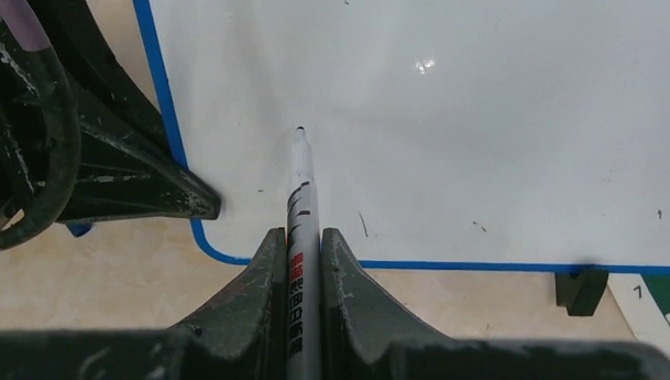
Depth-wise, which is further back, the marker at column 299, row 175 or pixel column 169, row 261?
pixel column 169, row 261
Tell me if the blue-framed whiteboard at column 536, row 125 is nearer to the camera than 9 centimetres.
no
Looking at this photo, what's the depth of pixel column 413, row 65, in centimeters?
18.3
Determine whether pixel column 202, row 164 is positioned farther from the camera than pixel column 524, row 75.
yes
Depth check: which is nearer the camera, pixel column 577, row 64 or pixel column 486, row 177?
pixel column 577, row 64
